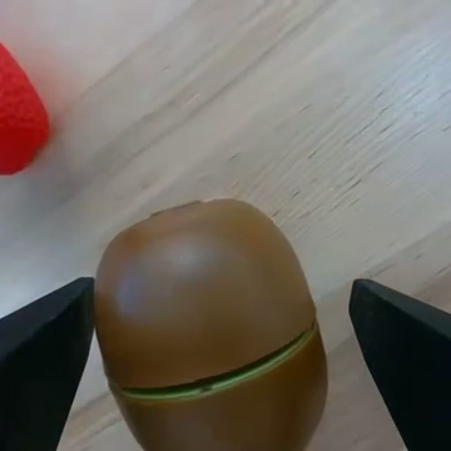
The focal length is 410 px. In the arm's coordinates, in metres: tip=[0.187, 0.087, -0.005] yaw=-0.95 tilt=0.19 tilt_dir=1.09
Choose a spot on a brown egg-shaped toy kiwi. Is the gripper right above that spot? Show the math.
Brown egg-shaped toy kiwi: at (208, 318)
Where the gripper would land: (233, 300)
Error right in the image: about -0.005 m
Error up in the image: about 0.005 m, after correcting for the viewing angle (in raw pixels, the point is below the landing spot)
Image right, in the arm's axes = (cos(yaw), sin(yaw)) = (cos(-0.95), sin(-0.95)) = (0.582, -0.813)
Image up, in the arm's axes = (-sin(yaw), cos(yaw)) = (0.813, 0.582)
Move = error right * image right + error up * image up = -0.005 * (0.582, -0.813) + 0.005 * (0.813, 0.582) = (0.001, 0.007) m
Target = tip + move = (0.187, 0.087) + (0.001, 0.007) = (0.188, 0.094) m
Length of the move = sqrt(0.001^2 + 0.007^2) = 0.007 m
Lined up (within 0.02 m)? 0.007 < 0.02, so yes
